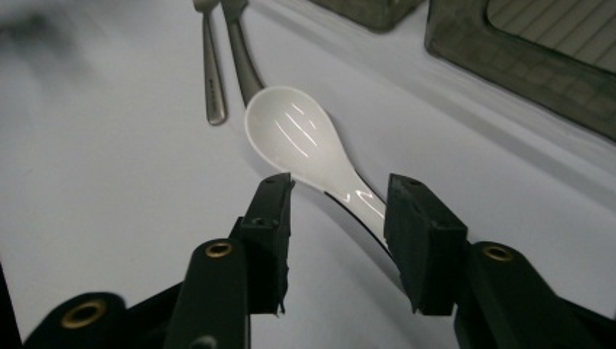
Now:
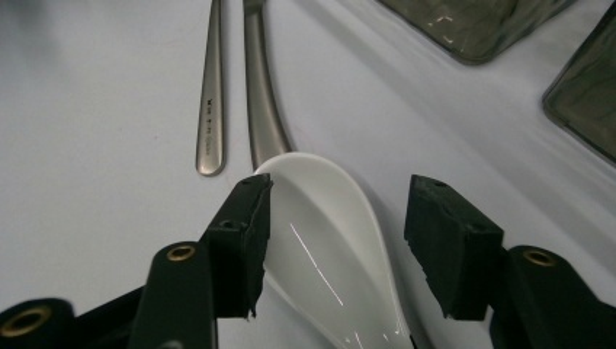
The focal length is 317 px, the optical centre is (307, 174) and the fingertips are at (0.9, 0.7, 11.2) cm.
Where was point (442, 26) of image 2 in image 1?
[360, 13]
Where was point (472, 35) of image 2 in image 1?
[379, 15]
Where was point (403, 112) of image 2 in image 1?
[341, 67]
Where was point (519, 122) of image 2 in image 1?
[414, 60]
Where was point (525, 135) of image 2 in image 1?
[417, 66]
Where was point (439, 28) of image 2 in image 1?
[358, 14]
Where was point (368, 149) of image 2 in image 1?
[322, 90]
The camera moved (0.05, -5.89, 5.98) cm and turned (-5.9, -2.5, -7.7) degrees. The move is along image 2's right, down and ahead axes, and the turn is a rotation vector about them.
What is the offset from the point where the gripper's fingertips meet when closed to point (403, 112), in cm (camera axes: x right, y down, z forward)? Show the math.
Same point in image 1: (341, 67)
Lens distortion: small
Without the rotation = (341, 67) rotated by (5.9, 2.5, 7.7) degrees = (374, 35)
Shift in y = 35 - 112 = -77 px
Pixels from centre = 35 - 174 = -139 px
Depth = (focal length * move down - pixels from centre * move ahead) / shift = (317 * (-5.89) - (-139) * 5.98) / (-77) = (-1867.13 - (-831.22)) / (-77) = -1035.91 / (-77) = 13.5 cm
Right of the camera = (x - centre x) * depth / focal length = (403 - 307) * 13.5 / 317 = 4.1 cm
Down from the camera = (y - centre y) * depth / focal length = (112 - 174) * 13.5 / 317 = -2.6 cm
From the fingertips = (right, down, depth) - fingertips = (4.1, -2.6, 13.5) - (0.9, 0.7, 11.2) = (3.2, -3.3, 2.3) cm
Between the fingers? no
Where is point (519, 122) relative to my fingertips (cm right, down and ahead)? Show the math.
Same point in image 1: (414, 60)
Lens distortion: small
Without the rotation = (414, 60) rotated by (5.9, 2.5, 7.7) degrees = (452, 37)
Shift in y = 37 - 122 = -85 px
Pixels from centre = 37 - 174 = -137 px
Depth = (focal length * move down - pixels from centre * move ahead) / shift = (317 * (-5.89) - (-137) * 5.98) / (-85) = (-1867.13 - (-819.26)) / (-85) = -1047.87 / (-85) = 12.3 cm
Right of the camera = (x - centre x) * depth / focal length = (519 - 307) * 12.3 / 317 = 8.2 cm
Down from the camera = (y - centre y) * depth / focal length = (122 - 174) * 12.3 / 317 = -2.0 cm
From the fingertips = (right, down, depth) - fingertips = (8.2, -2.0, 12.3) - (0.9, 0.7, 11.2) = (7.3, -2.7, 1.1) cm
Between the fingers? no
